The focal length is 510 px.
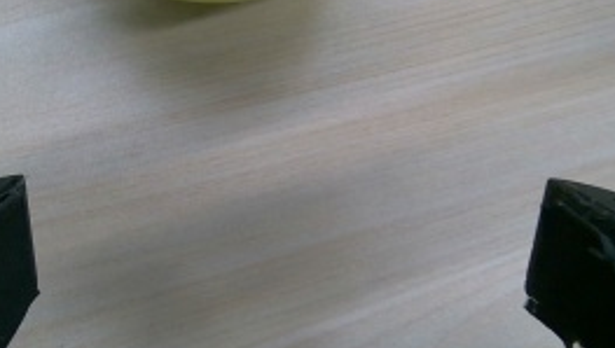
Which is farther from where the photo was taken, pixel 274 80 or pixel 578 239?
pixel 274 80

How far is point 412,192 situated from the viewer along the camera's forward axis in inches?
5.87

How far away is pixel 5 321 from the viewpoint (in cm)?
7.5

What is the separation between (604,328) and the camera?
0.079 meters

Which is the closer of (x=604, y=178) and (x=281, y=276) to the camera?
(x=281, y=276)

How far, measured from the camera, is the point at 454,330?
0.147 meters

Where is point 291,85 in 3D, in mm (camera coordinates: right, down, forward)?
(-5, -25, 145)

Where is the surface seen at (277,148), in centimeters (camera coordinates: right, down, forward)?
(-0.9, -0.7, 14.3)

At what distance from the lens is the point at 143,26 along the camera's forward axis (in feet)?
0.455

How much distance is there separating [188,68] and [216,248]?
5.1 cm

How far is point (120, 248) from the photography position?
131 mm

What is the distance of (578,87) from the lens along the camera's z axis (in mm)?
163

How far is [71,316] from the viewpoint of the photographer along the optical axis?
126mm

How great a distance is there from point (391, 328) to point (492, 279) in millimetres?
32

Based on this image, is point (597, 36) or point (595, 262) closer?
point (595, 262)

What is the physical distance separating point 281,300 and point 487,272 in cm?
5.9

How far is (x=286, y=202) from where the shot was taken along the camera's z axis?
0.142 metres

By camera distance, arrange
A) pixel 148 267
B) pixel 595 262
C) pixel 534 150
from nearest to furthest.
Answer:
pixel 595 262, pixel 148 267, pixel 534 150

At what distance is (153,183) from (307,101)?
0.161 feet

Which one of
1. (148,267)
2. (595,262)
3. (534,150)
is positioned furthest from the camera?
(534,150)

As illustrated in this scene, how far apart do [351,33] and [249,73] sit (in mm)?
33

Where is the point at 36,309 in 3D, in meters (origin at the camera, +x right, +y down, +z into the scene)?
(-0.071, 0.036, 0.125)

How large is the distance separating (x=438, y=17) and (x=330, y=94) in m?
0.041
